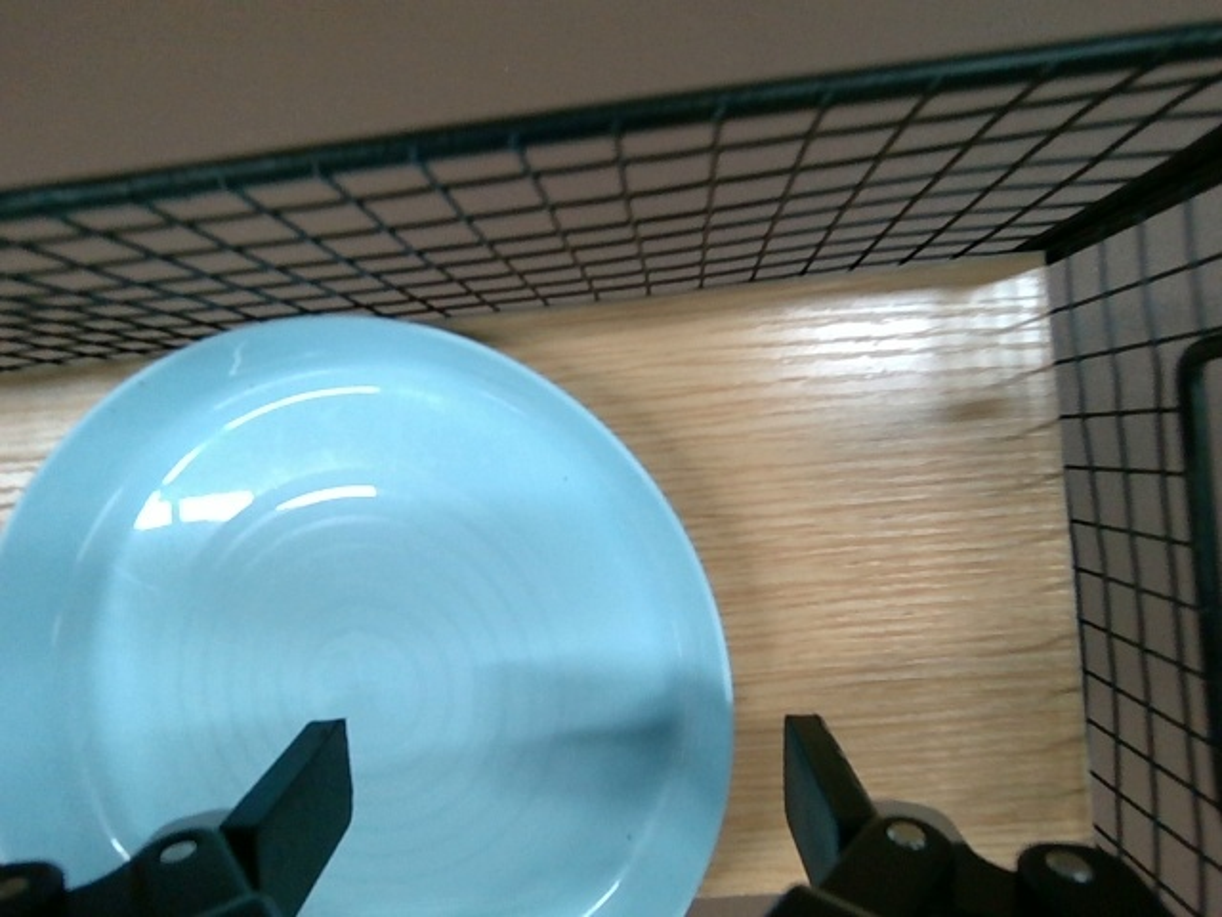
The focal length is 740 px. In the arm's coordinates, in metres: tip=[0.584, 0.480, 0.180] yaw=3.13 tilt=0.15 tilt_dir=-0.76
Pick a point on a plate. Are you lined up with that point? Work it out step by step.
Plate: at (358, 520)
Going straight down, the gripper lands at: (578, 704)
Offset right in the picture ~ -0.056 m
Offset up in the picture ~ 0.045 m
Picture right, in the arm's axes = (cos(yaw), sin(yaw)) = (cos(3.13), sin(3.13)) = (-1.000, 0.012)
Picture up, in the arm's axes = (-sin(yaw), cos(yaw)) = (-0.012, -1.000)
Move = offset right * picture right + offset up * picture up = -0.056 * (-1.000, 0.012) + 0.045 * (-0.012, -1.000) = (0.055, -0.046) m
Goal = tip + move = (0.584, 0.480) + (0.055, -0.046) = (0.639, 0.434) m
Distance to move = sqrt(0.055**2 + (-0.046)**2) = 0.072 m
Lined up (within 0.02 m)? 0.072 >= 0.02, so no
